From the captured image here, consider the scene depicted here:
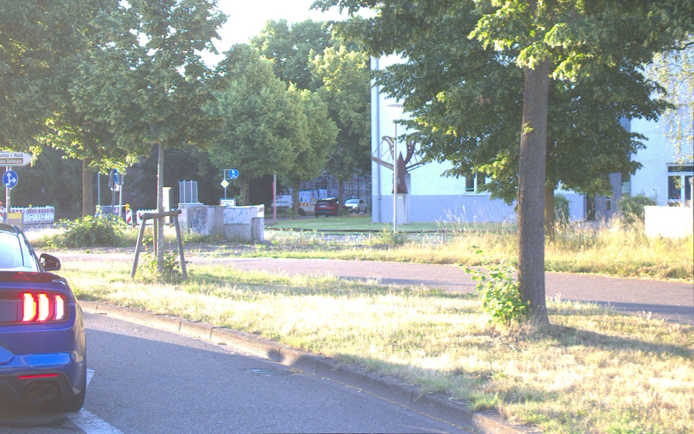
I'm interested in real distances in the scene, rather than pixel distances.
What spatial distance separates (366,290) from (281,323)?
517 centimetres

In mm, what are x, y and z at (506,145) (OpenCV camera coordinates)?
(3317, -1371, 25367)

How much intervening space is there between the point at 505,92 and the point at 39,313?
1798cm

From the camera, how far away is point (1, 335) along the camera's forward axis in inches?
296

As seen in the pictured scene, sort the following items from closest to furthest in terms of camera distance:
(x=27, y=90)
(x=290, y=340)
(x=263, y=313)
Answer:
(x=290, y=340)
(x=263, y=313)
(x=27, y=90)

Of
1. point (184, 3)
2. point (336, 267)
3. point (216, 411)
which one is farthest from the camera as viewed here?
point (336, 267)

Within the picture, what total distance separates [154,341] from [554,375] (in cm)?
498

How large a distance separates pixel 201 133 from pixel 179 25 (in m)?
1.87

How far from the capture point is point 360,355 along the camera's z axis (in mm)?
10592

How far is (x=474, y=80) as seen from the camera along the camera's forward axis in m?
24.7

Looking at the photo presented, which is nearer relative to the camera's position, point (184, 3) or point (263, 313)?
point (263, 313)

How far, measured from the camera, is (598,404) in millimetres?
8085

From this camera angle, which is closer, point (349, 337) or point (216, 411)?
point (216, 411)

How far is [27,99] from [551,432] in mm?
21123

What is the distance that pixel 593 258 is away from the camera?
72.1 ft

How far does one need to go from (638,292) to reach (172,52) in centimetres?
840

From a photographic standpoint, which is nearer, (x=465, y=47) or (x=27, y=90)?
(x=465, y=47)

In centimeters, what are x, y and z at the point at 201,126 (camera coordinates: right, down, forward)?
(-241, -145, 2091)

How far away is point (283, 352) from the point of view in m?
12.0

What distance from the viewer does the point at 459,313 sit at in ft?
47.0

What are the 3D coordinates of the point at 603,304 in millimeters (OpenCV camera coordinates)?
(3180, 1123, 15220)

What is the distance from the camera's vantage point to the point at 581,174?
25263mm

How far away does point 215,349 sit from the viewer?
1211 cm
